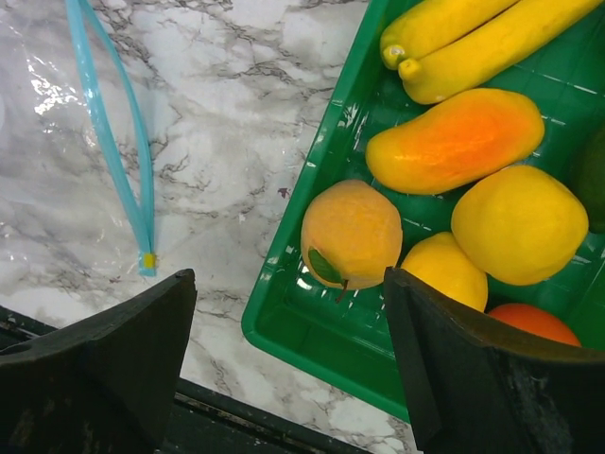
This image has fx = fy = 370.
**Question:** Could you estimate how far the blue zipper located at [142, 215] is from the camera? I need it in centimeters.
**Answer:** Maybe 33.9 cm.

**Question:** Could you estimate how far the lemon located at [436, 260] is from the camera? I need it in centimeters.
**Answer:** Maybe 25.7 cm.

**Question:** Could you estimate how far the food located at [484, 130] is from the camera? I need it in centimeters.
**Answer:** Maybe 23.8 cm.

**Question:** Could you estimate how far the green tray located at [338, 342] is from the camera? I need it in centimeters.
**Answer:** Maybe 31.3 cm.

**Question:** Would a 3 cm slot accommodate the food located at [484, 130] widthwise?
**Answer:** no

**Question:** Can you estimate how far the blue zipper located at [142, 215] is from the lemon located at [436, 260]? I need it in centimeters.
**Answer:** Around 25.7 cm, point to point.

